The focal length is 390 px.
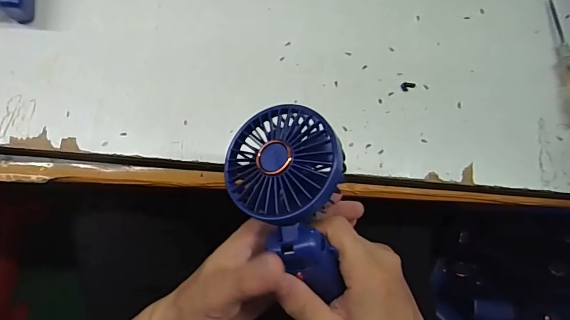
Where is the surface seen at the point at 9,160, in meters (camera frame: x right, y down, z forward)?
(-0.295, 0.001, 0.383)

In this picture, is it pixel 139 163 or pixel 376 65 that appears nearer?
pixel 139 163

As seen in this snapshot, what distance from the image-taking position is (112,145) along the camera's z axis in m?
0.372

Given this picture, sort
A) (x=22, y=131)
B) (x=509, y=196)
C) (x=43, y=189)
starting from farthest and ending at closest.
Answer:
1. (x=43, y=189)
2. (x=509, y=196)
3. (x=22, y=131)

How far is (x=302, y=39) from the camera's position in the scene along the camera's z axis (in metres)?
0.420

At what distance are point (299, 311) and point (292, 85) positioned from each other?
23.6cm

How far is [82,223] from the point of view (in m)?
0.531

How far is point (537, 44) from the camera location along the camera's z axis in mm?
448

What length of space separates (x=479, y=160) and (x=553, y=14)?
196 mm

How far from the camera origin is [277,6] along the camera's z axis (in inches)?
16.73

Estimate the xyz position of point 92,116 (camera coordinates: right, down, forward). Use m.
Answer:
(-0.198, -0.045, 0.375)

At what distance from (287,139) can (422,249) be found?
1.264ft

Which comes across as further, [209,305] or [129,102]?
[129,102]

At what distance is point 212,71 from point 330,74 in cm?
12.6

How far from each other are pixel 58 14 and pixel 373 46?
0.345 meters

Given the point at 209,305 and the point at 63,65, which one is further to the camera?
the point at 63,65

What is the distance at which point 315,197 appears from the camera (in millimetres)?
253

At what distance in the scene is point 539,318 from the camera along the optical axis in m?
0.779

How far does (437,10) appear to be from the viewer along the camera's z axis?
17.52 inches

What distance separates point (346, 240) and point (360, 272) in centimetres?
2.2

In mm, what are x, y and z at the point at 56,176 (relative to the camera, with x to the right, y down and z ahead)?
(-240, 18, 380)

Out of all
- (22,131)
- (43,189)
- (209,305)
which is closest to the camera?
(209,305)

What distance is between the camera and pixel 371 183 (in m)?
0.407
